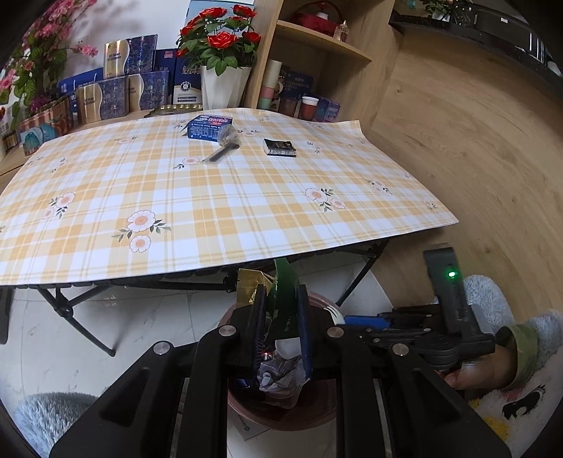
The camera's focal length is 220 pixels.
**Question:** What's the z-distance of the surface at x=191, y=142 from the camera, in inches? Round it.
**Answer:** 16 inches, roughly.

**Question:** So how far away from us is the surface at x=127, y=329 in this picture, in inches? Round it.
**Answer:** 21 inches from the camera.

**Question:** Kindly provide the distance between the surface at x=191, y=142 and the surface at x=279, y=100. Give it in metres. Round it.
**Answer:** I get 0.50 metres.

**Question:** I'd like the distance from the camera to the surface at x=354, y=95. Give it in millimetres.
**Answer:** Around 729 millimetres.

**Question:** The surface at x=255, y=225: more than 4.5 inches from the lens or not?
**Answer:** yes

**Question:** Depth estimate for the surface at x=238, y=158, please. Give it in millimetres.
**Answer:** 388 millimetres or so.

